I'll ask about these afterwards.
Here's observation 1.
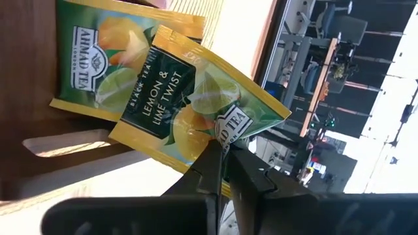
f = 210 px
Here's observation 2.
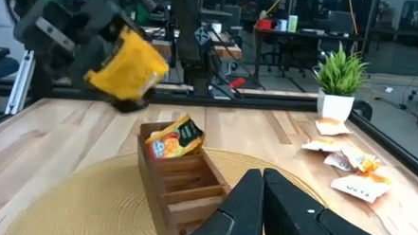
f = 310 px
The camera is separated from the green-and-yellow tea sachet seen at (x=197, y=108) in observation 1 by 0.10 m.
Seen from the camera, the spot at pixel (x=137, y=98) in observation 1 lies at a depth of 0.10 m.
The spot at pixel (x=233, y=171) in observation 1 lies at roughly 0.09 m from the camera.
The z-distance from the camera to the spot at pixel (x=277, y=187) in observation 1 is 0.06 m.
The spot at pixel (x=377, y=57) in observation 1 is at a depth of 3.39 m.
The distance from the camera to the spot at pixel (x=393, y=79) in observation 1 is 3.31 m.
